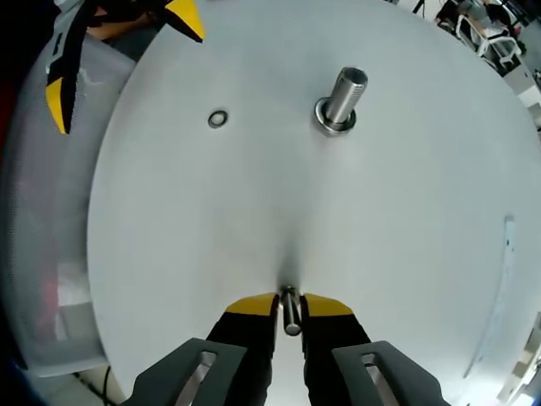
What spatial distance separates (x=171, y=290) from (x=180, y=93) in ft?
0.644

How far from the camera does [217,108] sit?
173 millimetres

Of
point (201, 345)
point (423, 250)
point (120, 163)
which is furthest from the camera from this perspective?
point (120, 163)

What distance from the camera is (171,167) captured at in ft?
0.549

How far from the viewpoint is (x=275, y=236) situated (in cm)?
15.6

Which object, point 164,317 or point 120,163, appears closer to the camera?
point 164,317

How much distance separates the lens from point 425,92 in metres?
0.170

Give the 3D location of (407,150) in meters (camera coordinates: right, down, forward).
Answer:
(0.134, -0.052, 0.161)

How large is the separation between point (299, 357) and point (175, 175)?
0.199 meters

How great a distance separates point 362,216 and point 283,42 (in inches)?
8.37

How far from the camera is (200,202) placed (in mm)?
162

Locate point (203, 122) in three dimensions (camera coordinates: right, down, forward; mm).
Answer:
(-63, -76, 171)

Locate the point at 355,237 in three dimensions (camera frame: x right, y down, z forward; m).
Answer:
(0.069, 0.028, 0.154)

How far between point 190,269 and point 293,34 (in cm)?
28.3

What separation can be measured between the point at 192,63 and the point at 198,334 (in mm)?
287

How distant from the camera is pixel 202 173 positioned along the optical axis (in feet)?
0.541

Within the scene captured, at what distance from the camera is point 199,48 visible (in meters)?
0.187

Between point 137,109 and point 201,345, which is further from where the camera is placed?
point 137,109

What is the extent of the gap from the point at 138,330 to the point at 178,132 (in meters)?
0.210

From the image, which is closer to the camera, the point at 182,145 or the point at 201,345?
the point at 201,345

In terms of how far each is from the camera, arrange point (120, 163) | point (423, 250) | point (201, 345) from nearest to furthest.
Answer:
1. point (201, 345)
2. point (423, 250)
3. point (120, 163)

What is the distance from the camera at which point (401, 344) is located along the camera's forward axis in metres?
0.137

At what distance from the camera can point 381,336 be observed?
14.0 centimetres
